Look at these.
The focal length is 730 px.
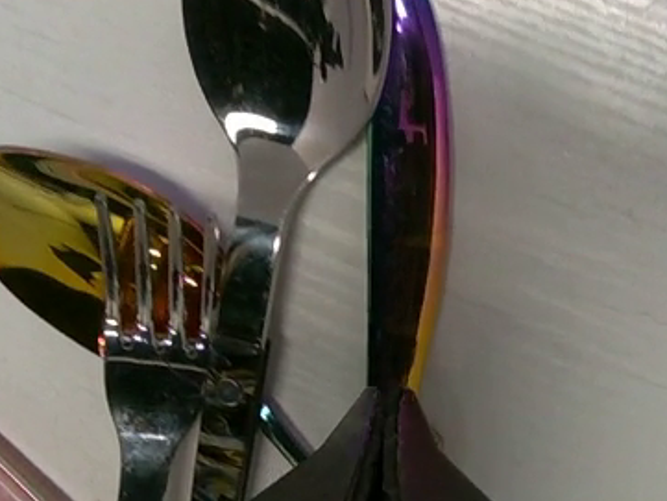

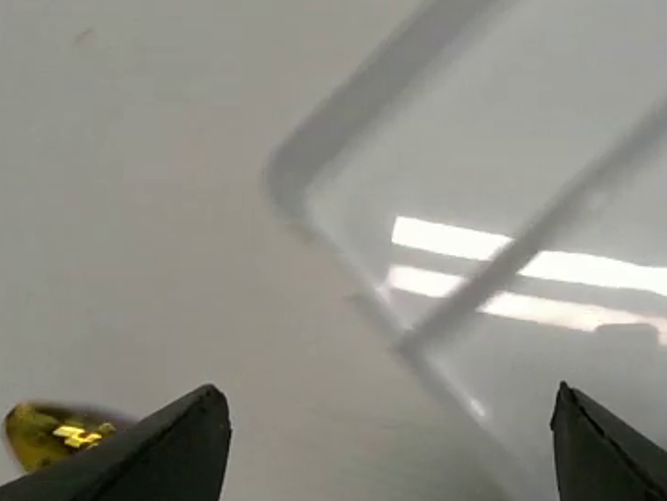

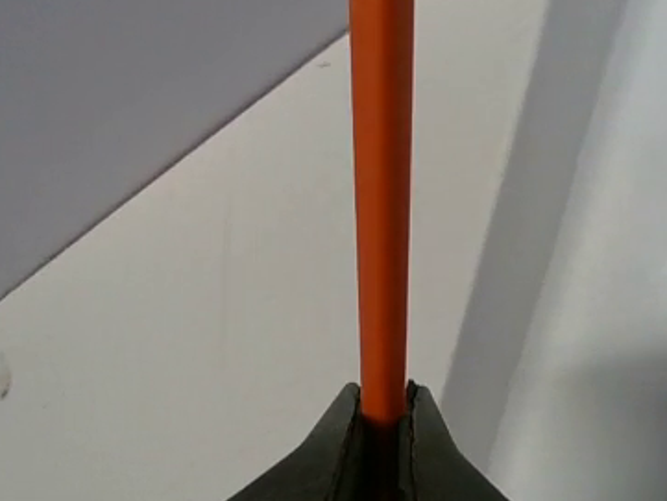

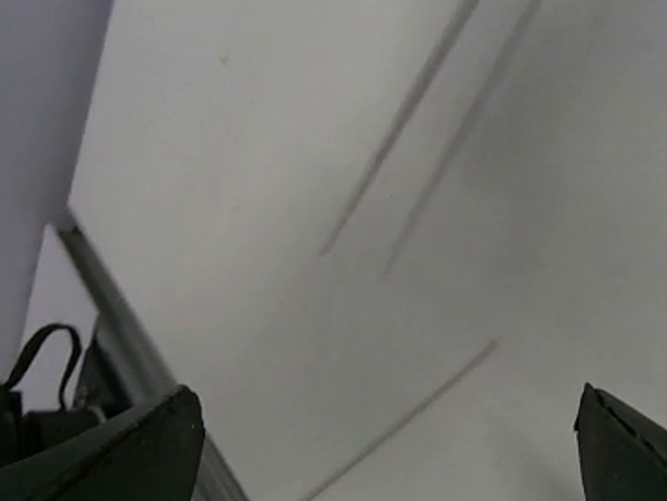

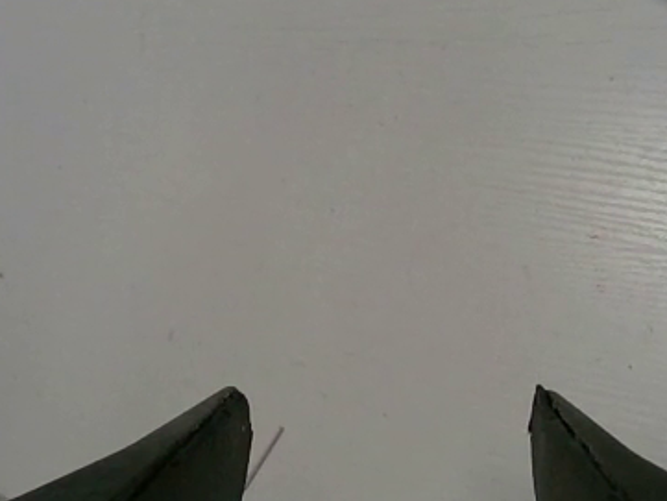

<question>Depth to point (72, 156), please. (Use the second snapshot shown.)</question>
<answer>Roughly 33.9 centimetres.</answer>
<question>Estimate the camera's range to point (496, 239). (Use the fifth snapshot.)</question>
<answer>Roughly 32.8 centimetres.</answer>
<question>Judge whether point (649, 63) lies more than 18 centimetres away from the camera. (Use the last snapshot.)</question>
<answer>Yes.</answer>
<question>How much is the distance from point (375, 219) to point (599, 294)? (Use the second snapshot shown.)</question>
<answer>Roughly 8.9 centimetres.</answer>
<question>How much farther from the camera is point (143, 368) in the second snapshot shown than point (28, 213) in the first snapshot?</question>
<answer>16.7 centimetres.</answer>
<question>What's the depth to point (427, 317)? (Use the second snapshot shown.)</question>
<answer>Roughly 27.0 centimetres.</answer>
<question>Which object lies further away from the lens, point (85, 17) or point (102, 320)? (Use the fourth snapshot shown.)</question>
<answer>Point (85, 17).</answer>
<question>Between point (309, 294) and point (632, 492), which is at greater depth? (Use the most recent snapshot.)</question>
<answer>Point (309, 294).</answer>
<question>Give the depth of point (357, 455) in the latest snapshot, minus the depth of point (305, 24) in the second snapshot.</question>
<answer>5.5 centimetres.</answer>
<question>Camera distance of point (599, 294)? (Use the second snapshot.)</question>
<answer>Roughly 24.6 centimetres.</answer>
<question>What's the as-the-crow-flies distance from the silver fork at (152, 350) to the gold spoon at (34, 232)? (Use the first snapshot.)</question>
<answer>Roughly 3.4 centimetres.</answer>
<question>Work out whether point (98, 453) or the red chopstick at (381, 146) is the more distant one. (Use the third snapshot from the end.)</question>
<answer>Point (98, 453).</answer>
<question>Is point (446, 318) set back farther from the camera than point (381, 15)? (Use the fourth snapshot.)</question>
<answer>No.</answer>
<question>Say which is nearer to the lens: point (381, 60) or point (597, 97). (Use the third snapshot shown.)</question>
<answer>Point (381, 60).</answer>
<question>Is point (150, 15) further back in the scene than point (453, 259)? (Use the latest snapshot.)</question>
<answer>Yes.</answer>
